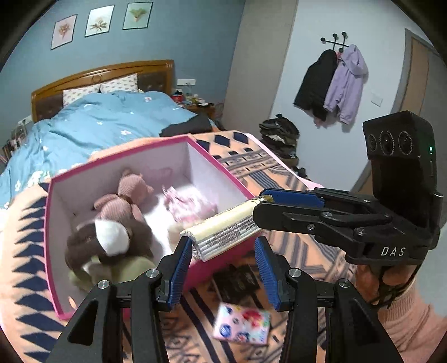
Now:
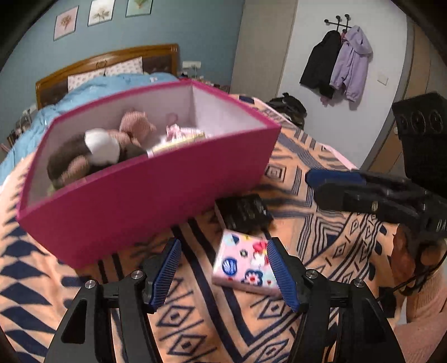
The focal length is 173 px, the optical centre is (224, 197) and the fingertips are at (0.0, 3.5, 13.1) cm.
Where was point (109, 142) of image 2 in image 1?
[119, 236]
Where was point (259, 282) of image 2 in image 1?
[247, 340]
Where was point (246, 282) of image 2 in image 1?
[237, 340]
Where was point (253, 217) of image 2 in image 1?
[243, 287]
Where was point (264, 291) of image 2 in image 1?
[250, 343]
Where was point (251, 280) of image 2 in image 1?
[240, 339]
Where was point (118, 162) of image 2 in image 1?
[128, 252]
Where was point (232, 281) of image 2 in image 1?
[227, 339]
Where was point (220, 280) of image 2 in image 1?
[218, 338]
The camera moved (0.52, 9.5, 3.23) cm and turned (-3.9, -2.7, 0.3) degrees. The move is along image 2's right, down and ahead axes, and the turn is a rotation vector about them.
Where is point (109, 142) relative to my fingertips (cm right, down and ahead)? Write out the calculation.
Match in image 1: (119, 236)
Lens distortion: too large to triangulate
Depth by eye: about 15.2 cm
Right of the camera: about -12.7 cm
Down from the camera: about -6.1 cm
Offset = (right, down, depth) - fingertips = (-12.7, -6.1, 15.2) - (0.0, 3.5, 13.1) = (-12.7, -9.6, 2.1) cm
Between the fingers? no
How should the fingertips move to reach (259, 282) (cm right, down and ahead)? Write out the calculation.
Match in image 1: (247, 340)
Lens distortion: too large to triangulate
Depth by eye: about 14.5 cm
Right of the camera: about 3.3 cm
Down from the camera: about 8.0 cm
Offset = (right, down, depth) - fingertips = (3.3, 8.0, 14.5) - (0.0, 3.5, 13.1) = (3.3, 4.5, 1.4) cm
Between the fingers? no
